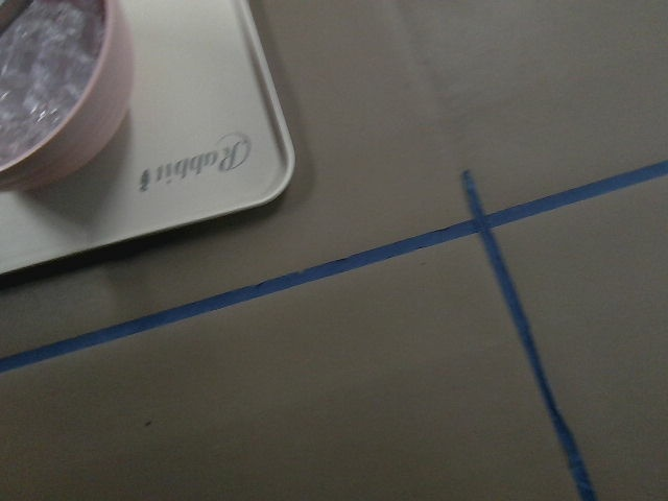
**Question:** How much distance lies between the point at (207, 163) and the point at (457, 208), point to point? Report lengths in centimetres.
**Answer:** 18.6 centimetres

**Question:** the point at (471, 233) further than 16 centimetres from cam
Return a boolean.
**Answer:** true

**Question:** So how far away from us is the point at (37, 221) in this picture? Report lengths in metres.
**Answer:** 0.359 metres

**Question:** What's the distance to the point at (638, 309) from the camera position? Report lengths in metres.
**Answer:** 0.328 metres

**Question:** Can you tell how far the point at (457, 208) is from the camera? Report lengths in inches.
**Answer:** 13.7 inches

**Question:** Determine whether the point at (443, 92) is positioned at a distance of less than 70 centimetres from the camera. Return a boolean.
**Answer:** true

